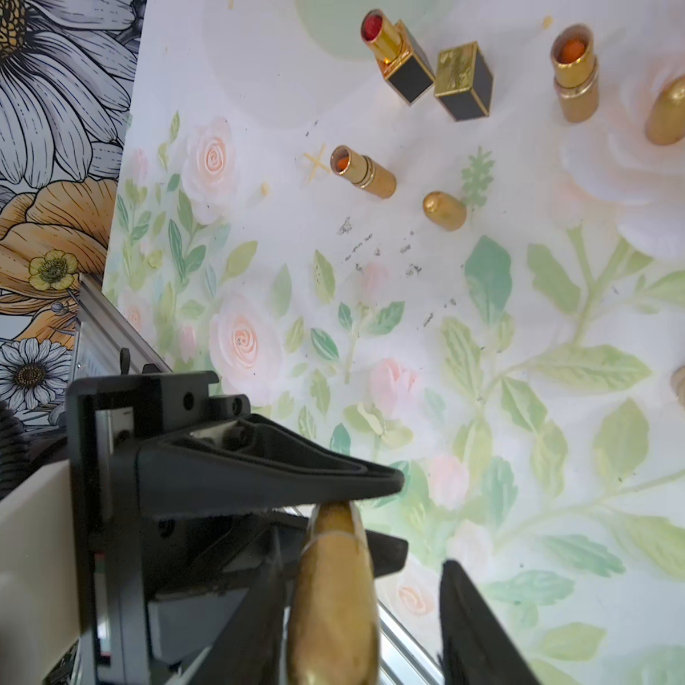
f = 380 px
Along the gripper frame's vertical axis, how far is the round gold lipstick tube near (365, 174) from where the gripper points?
up by 76 mm
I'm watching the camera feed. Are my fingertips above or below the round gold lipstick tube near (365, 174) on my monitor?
below
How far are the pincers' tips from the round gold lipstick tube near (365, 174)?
230 mm
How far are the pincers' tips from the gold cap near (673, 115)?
229 mm
